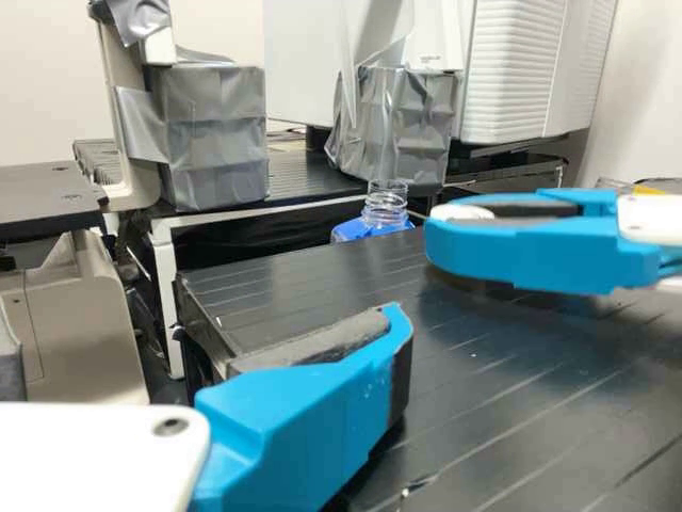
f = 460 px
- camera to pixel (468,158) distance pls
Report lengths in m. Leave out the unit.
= 0.553
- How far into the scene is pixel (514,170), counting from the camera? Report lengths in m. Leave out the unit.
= 0.625
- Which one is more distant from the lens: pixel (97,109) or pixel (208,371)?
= pixel (97,109)
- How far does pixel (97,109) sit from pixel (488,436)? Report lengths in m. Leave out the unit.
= 0.955
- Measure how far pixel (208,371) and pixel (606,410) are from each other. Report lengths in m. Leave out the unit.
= 0.206
